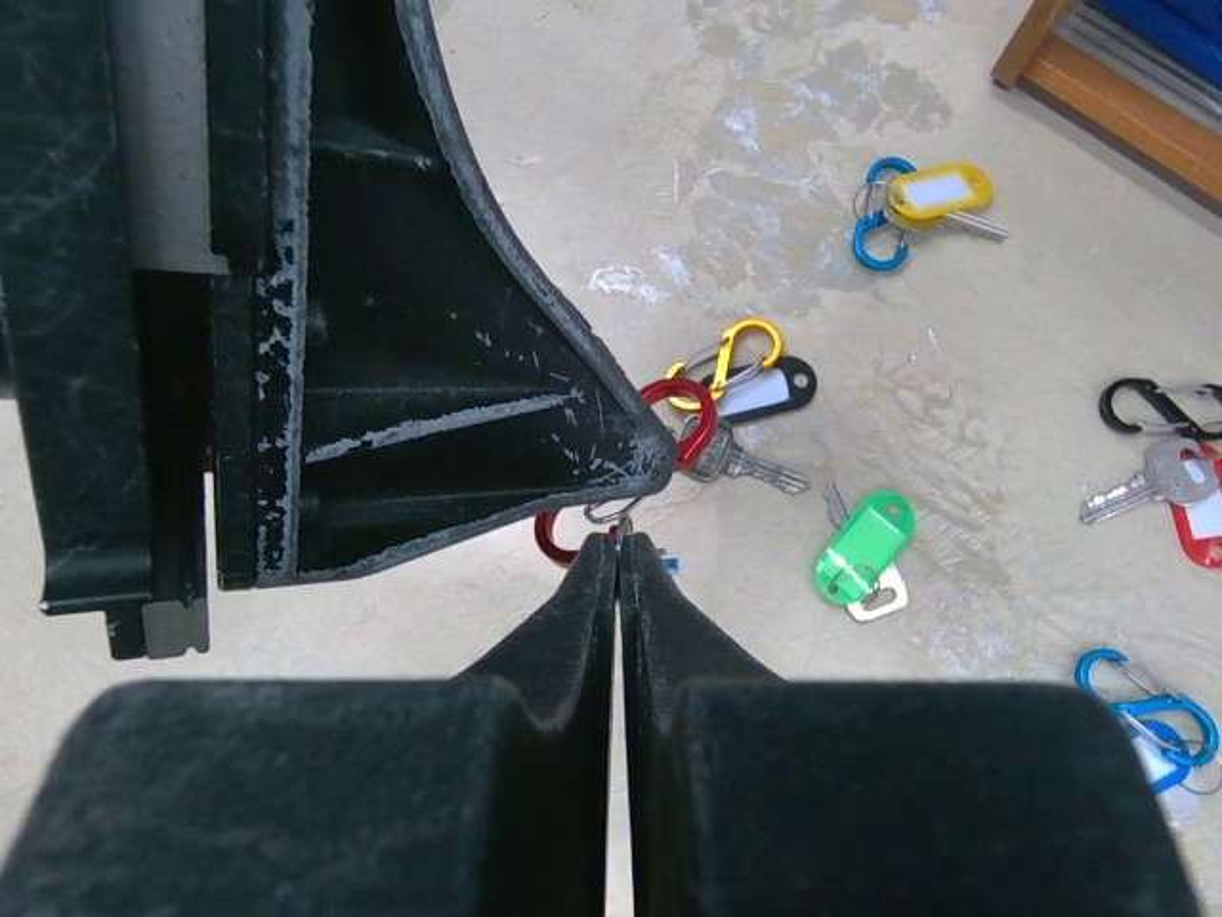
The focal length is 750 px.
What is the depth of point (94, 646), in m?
0.29
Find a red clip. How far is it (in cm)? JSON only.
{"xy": [1180, 514], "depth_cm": 28.0}
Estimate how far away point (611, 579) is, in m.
0.12
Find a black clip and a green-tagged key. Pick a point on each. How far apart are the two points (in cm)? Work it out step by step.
Black clip: at (1180, 425), depth ≈ 28.2 cm
Green-tagged key: at (875, 533), depth ≈ 28.1 cm
Difference in the image plane ≈ 12.5 cm
Depth difference = 28.2 − 28.1 = 0.1 cm
Straight-line distance = √(difference in the image plane² + depth difference²) = √(12.5² + 0.1²) = 12.5 cm
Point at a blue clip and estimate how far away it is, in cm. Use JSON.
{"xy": [1159, 698], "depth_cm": 26.4}
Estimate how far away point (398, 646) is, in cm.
28.4
